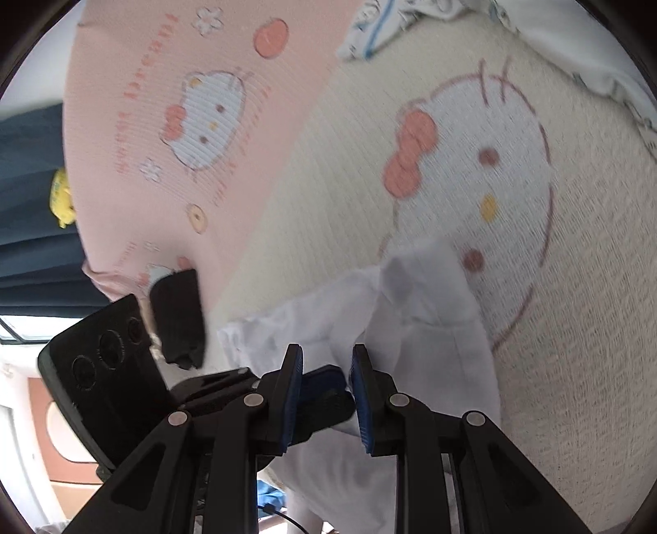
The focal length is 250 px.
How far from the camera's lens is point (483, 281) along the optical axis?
0.093 metres

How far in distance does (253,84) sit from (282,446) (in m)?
0.413

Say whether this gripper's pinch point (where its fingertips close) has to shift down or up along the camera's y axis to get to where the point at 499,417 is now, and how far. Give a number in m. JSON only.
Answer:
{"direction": "down", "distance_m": 0.023}

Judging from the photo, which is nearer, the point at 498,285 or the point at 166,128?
the point at 498,285

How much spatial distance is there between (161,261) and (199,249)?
198 mm

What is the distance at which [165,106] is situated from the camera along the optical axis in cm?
27.5

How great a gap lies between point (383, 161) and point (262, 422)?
14.4cm

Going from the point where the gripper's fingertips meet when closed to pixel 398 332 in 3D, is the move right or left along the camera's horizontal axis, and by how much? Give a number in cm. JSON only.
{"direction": "right", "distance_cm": 3.4}

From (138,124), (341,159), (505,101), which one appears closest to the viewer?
(505,101)

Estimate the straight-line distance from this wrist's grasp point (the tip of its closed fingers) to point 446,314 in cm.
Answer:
6.2

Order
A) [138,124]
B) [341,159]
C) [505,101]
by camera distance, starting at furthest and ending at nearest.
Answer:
[138,124] → [341,159] → [505,101]

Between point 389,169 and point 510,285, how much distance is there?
9.1 centimetres

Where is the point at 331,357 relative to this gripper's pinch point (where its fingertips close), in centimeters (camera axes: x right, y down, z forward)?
(0.1, 0.7, 1.5)

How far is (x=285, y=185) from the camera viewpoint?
0.236 m

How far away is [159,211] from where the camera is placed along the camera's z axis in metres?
0.449

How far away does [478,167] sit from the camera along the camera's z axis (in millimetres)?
89

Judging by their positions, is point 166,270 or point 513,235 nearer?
point 513,235

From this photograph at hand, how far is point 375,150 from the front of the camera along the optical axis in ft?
0.455

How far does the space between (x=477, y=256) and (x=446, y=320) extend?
3.3 centimetres

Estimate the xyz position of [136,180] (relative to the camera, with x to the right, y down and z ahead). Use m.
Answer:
(-0.399, -0.213, 0.380)

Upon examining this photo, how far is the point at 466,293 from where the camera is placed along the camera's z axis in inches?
3.90

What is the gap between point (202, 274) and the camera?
0.558 metres

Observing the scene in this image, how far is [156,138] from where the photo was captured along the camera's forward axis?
1.052ft

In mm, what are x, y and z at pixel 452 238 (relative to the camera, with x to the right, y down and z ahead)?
(57, -21, 104)

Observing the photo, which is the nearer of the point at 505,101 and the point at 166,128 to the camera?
the point at 505,101

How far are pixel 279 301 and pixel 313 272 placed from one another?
69 millimetres

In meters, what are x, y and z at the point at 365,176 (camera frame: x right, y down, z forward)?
(0.023, -0.067, 0.148)
